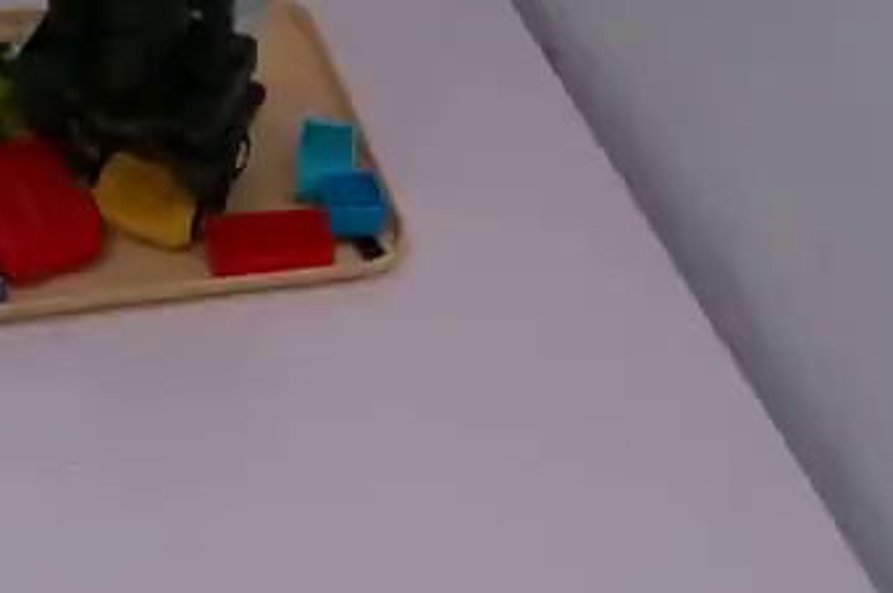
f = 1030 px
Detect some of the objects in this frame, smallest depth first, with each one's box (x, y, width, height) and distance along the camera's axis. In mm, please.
1. blue block: [318, 171, 71, 68]; 554 mm
2. blue block: [297, 115, 60, 84]; 584 mm

